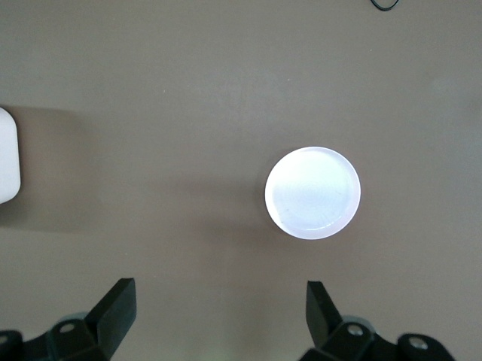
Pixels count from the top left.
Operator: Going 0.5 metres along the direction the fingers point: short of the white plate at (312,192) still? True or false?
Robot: false
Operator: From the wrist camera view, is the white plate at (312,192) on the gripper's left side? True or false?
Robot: false
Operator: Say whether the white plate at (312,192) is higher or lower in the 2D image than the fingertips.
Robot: higher
